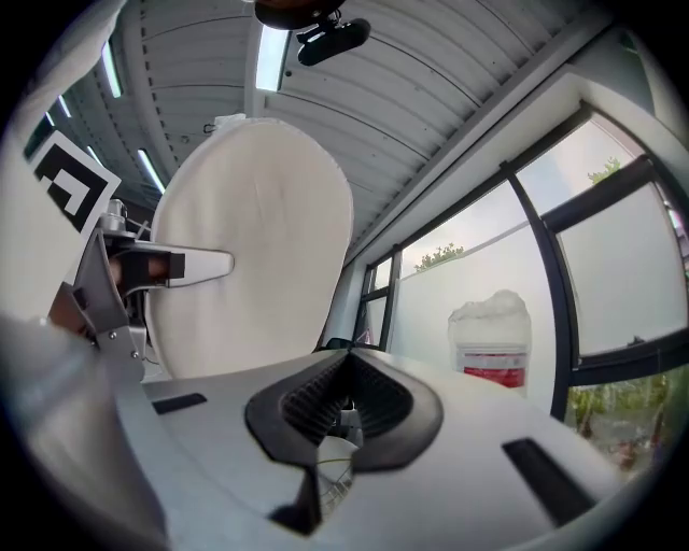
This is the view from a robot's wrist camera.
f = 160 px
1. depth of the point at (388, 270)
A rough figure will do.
251 cm
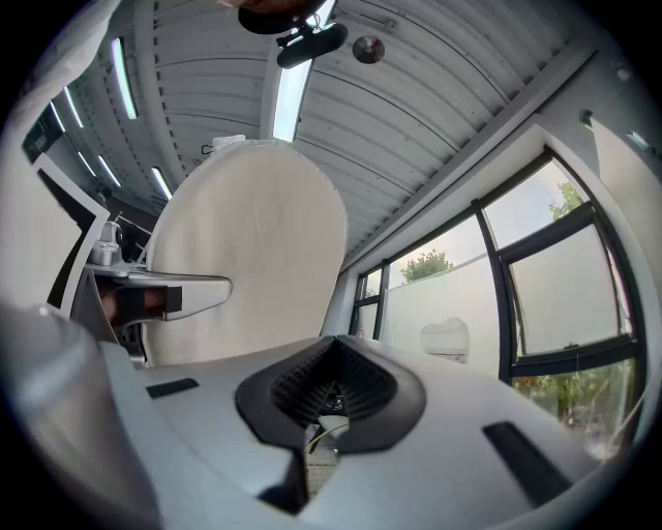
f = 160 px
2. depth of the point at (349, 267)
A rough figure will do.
337 cm
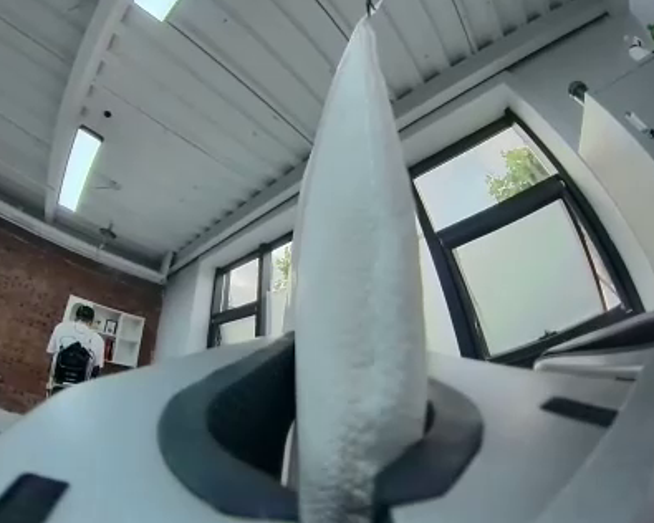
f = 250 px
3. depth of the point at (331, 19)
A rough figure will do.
100 cm
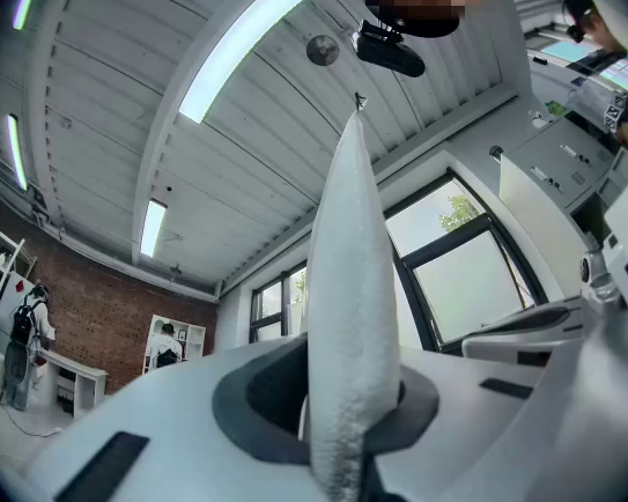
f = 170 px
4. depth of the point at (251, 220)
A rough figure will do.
214 cm
